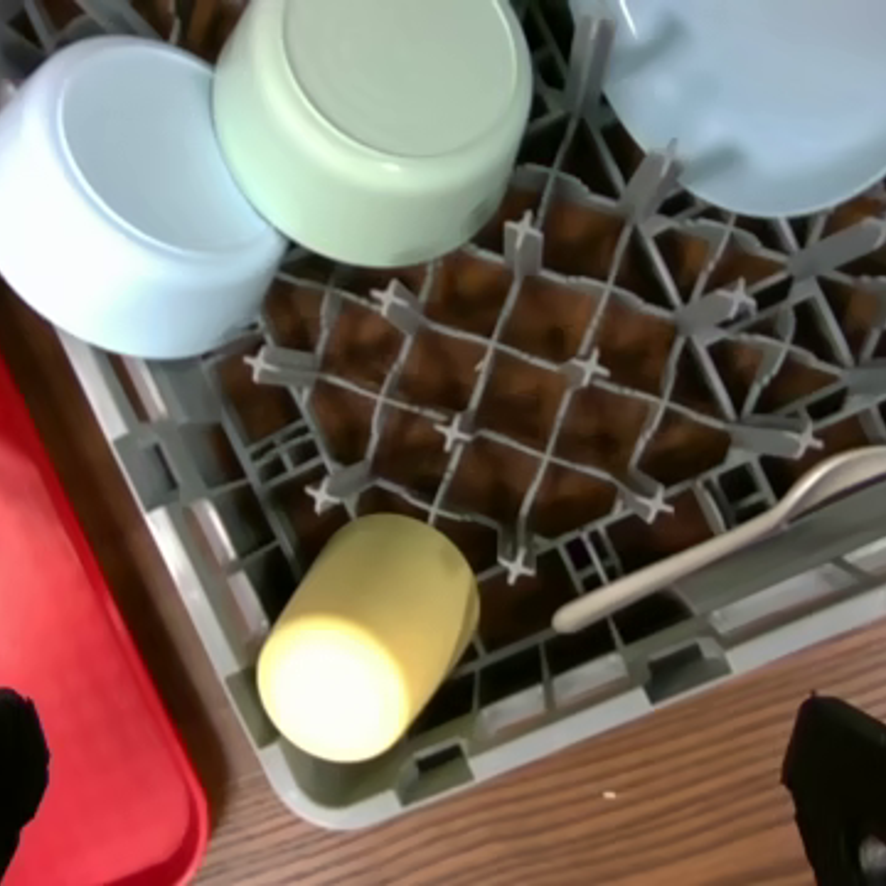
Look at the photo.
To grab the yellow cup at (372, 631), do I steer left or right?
left
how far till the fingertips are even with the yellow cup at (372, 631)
14.7 centimeters
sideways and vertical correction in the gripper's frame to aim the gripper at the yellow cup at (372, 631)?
1.4 centimeters to the left, then 9.9 centimeters down
